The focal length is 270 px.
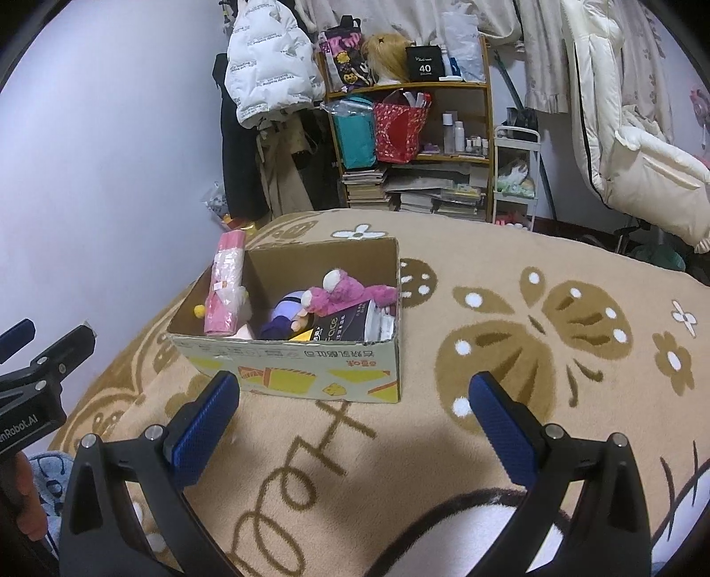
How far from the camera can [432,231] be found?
20.34 inches

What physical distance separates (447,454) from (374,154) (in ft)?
3.651

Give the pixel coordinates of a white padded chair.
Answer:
(635, 146)

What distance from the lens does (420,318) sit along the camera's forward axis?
349mm

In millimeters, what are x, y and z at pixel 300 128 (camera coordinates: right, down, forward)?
(-250, -764, 1074)

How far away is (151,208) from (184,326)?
1.047 metres

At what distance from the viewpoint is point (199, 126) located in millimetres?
990

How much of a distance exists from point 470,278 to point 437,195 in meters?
0.861

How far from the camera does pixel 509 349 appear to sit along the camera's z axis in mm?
288

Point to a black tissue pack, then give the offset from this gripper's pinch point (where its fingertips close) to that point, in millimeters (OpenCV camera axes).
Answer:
(351, 326), offset (-4, -10, 96)

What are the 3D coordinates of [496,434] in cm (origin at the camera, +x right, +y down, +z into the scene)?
(5.0, 4.9, 7.8)

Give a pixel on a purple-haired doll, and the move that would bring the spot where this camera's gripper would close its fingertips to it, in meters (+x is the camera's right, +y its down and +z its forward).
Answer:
(284,317), offset (-0.081, -0.010, 0.178)

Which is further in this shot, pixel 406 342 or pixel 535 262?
pixel 535 262

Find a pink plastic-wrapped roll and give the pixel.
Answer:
(226,284)

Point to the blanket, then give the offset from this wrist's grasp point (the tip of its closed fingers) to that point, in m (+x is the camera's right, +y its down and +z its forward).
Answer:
(555, 355), offset (0.243, 0.038, 0.133)

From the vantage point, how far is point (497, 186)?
3.100ft

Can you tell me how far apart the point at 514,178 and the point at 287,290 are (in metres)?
1.035

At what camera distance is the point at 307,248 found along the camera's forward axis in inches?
12.49

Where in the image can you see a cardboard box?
(293, 369)

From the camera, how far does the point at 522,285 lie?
1.180 feet

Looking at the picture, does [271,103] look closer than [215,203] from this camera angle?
Yes

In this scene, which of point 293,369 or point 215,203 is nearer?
point 293,369

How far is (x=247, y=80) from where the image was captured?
688 mm
